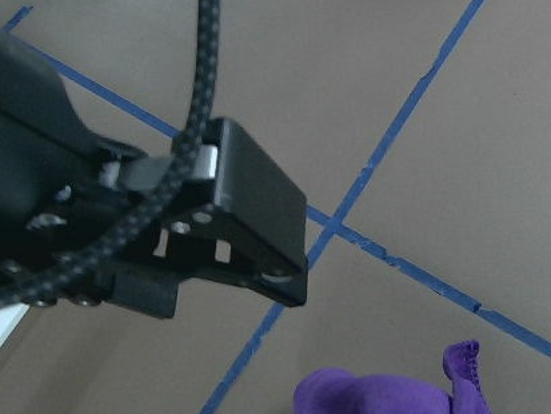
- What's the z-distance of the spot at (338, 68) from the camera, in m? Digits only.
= 0.561
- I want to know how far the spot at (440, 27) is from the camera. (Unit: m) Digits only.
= 0.560
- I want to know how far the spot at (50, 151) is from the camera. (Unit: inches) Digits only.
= 7.2
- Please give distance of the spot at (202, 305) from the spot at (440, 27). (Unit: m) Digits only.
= 0.330
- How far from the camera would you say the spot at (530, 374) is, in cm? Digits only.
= 43.4
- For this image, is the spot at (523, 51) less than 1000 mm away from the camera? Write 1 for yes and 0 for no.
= 1
